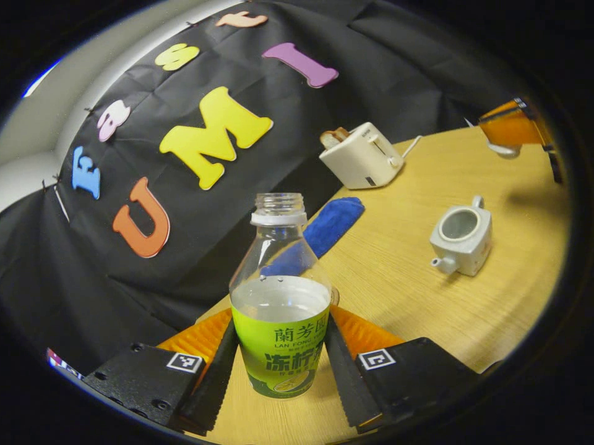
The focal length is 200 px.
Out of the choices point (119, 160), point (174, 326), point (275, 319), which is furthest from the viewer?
point (174, 326)

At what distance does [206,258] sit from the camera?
2.106 feet

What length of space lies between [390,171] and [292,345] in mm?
460

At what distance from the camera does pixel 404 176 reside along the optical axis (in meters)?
0.409

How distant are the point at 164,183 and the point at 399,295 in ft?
2.411

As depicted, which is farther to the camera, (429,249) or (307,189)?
(307,189)

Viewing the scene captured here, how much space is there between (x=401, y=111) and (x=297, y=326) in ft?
2.713

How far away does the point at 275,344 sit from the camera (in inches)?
3.23

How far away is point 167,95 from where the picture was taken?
0.476 m

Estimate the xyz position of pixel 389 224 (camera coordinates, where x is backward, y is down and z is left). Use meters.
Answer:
(-0.323, 0.002, -0.164)

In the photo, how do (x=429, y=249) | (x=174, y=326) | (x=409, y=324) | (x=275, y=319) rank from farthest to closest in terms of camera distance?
(x=174, y=326) > (x=429, y=249) > (x=409, y=324) > (x=275, y=319)

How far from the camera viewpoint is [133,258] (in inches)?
23.39

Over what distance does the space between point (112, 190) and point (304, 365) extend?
2.998 ft

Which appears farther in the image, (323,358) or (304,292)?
(323,358)

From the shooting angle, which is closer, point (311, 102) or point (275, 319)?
point (275, 319)

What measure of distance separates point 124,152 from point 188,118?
320mm

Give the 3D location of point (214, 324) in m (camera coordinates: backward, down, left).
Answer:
(-0.096, 0.069, 0.048)

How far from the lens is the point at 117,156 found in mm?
507

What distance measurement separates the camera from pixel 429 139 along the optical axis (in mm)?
438

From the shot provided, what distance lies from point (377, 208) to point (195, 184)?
55.2cm

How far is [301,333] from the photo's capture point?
8.4cm

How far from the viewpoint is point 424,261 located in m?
0.202

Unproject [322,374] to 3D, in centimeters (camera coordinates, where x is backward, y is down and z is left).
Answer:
(-14.6, 17.7, -3.2)
